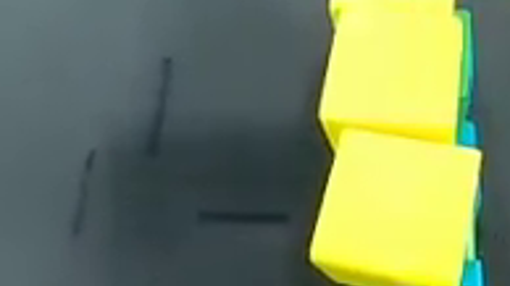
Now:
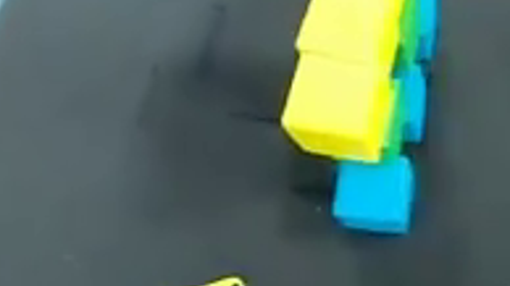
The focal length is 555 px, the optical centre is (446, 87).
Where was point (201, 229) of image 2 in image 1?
out of view
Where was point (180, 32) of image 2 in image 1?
[117, 96]
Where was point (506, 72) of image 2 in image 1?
out of view
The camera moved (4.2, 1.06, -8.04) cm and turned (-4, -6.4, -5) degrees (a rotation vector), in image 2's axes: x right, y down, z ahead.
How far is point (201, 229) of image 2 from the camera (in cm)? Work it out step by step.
Same point in image 1: out of view, so can't triangulate
Depth by eye ≈ 26.4 cm
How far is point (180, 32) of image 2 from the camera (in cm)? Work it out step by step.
Same point in image 1: (117, 96)
Lens distortion: too large to triangulate
Depth by eye ≈ 31.3 cm
